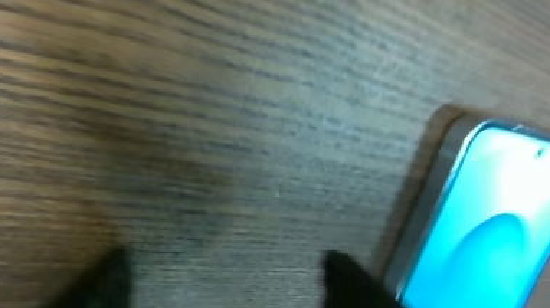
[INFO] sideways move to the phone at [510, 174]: 8.2 centimetres right
